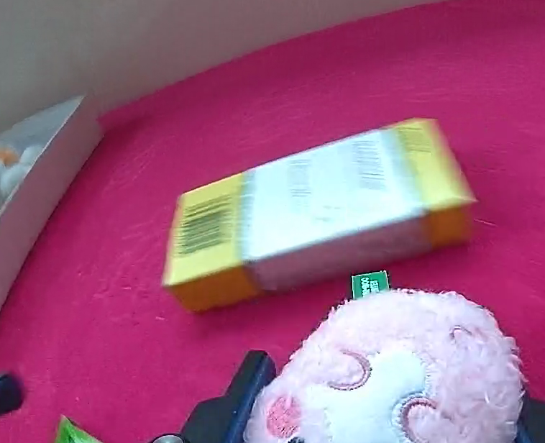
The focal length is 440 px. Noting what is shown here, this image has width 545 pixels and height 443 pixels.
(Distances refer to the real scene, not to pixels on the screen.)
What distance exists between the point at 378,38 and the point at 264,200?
194 millimetres

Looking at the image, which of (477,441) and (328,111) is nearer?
(477,441)

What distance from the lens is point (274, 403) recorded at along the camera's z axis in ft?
0.289

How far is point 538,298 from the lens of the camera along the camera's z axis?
12.6 cm

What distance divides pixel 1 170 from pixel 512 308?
32.0 centimetres

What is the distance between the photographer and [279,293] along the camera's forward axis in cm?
17.3

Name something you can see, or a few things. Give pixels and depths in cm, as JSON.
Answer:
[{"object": "white bin", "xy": [21, 234], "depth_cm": 27.6}]

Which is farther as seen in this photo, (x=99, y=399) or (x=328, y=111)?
(x=328, y=111)

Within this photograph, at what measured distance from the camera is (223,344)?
6.57 inches

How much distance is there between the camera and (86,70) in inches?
15.32

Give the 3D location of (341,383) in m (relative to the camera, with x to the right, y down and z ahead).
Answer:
(0.013, 0.031, 0.081)

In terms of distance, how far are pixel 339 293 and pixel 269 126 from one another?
136 mm

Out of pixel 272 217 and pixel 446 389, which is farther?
pixel 272 217

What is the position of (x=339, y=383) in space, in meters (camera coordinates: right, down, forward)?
(0.012, 0.032, 0.082)

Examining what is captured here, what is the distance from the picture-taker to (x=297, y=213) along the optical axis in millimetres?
165

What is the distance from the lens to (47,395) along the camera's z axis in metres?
0.190

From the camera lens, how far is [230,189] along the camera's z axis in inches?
7.63

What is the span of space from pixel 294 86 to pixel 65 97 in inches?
10.27
